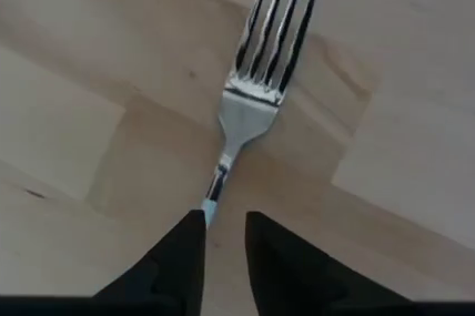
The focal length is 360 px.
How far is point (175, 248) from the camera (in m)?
0.077
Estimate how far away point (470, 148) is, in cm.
11.6
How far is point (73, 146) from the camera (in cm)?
13.7
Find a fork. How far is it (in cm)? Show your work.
Location: (252, 98)
Edges: (224, 86), (280, 105)
Apparent size = √((280 - 224)² + (105 - 86)²) = 59 px
Real size ≈ 2.0 cm
Distance = focal length · real size / apparent size = 360 · 2.0 / 59 = 12.2 cm
